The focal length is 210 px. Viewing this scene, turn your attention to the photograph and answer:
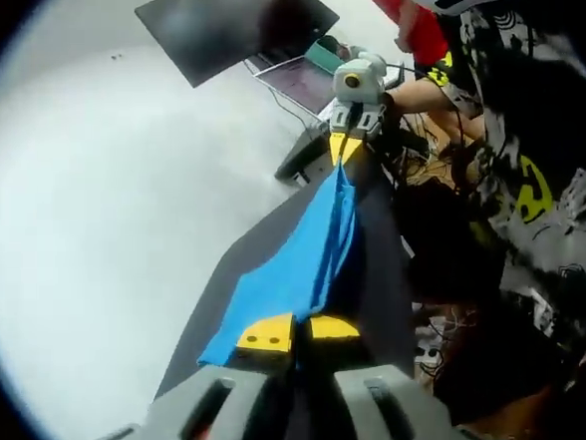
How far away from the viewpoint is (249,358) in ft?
0.219

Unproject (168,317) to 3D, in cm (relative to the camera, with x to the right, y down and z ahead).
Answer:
(-41.8, 32.8, 56.4)

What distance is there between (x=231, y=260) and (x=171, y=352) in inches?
15.41

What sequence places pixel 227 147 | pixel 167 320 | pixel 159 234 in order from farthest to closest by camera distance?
pixel 227 147
pixel 159 234
pixel 167 320

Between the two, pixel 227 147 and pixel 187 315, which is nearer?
pixel 187 315

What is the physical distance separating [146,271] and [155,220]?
0.206 m

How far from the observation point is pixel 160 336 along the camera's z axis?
50.9 cm

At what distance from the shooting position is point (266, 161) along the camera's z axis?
1.406 meters

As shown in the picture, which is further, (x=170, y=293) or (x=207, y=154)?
(x=207, y=154)

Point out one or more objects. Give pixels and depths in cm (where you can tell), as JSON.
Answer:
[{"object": "laptop", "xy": [297, 80], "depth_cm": 54.9}, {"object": "dark panel", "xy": [237, 20]}, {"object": "dark table", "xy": [382, 280], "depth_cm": 18.0}, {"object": "blue cloth", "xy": [307, 254]}]

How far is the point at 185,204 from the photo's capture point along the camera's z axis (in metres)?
0.824

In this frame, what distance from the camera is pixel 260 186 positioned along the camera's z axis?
4.079ft

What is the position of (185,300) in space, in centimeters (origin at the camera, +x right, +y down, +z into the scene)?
(-38.1, 28.6, 64.1)

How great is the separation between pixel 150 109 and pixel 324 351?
1.309 metres

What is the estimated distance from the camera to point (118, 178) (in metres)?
0.617

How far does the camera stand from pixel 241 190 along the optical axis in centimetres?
111.0

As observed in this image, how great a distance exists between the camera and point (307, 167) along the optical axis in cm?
136.3

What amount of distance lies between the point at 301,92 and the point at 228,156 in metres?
0.753
